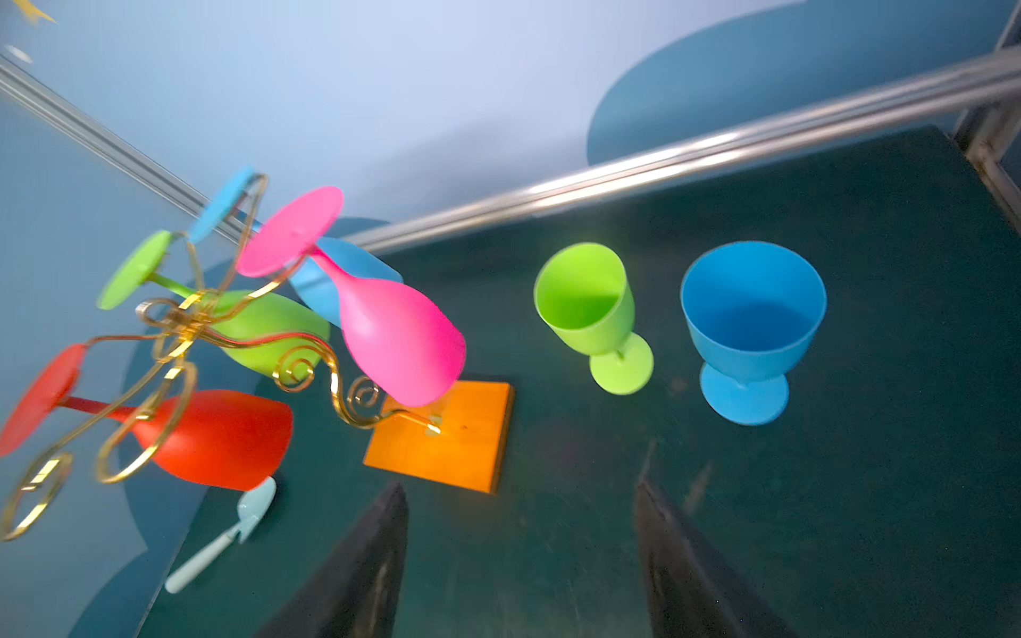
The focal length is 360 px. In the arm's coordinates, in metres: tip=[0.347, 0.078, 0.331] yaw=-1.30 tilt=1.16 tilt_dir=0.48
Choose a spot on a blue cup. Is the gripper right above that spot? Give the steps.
Blue cup: pixel (753, 291)
Spot straight below the gripper: (664, 555)
Error right in the picture ≈ 0.122 m
Error up in the picture ≈ 0.156 m
Picture right, in the arm's axes = (cos(yaw), sin(yaw)) = (cos(-1.30), sin(-1.30)) = (0.267, -0.964)
Picture up, in the arm's axes = (-sin(yaw), cos(yaw)) = (0.964, 0.267)
Move = error right × picture right + error up × picture up = 0.122 × (0.267, -0.964) + 0.156 × (0.964, 0.267) = (0.183, -0.076) m
Target = tip + move = (0.347, 0.078) + (0.183, -0.076) = (0.530, 0.002) m
Distance to move = √(0.183² + (-0.076)²) = 0.198 m
Lined up (within 0.02 m)? 0.198 ≥ 0.02, so no
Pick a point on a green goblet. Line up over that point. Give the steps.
Green goblet: pixel (583, 291)
Spot straight below the gripper: (664, 555)
Error right in the picture ≈ -0.014 m
Error up in the picture ≈ 0.205 m
Picture right, in the arm's axes = (cos(yaw), sin(yaw)) = (cos(-1.30), sin(-1.30)) = (0.267, -0.964)
Picture up, in the arm's axes = (-sin(yaw), cos(yaw)) = (0.964, 0.267)
Move = error right × picture right + error up × picture up = -0.014 × (0.267, -0.964) + 0.205 × (0.964, 0.267) = (0.194, 0.068) m
Target = tip + move = (0.347, 0.078) + (0.194, 0.068) = (0.541, 0.146) m
Distance to move = √(0.194² + 0.068²) = 0.206 m
Lined up before the move (within 0.02 m)? 0.206 ≥ 0.02, so no
